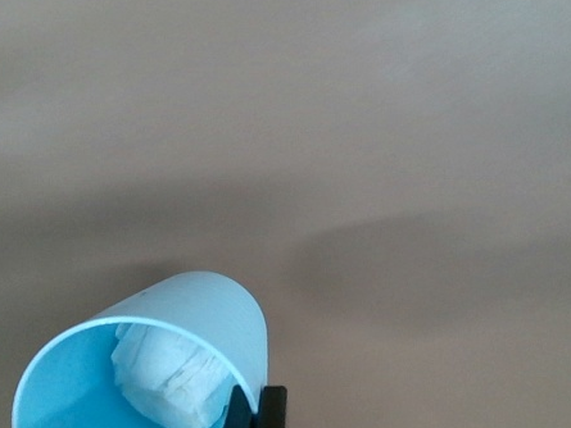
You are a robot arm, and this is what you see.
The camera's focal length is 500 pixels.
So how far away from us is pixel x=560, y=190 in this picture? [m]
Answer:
0.288
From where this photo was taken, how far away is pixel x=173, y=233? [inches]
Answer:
12.3
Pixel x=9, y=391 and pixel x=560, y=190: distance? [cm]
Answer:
38.6
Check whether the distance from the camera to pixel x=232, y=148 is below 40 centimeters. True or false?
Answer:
true
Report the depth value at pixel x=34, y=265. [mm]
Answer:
324
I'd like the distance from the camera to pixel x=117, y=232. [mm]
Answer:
315
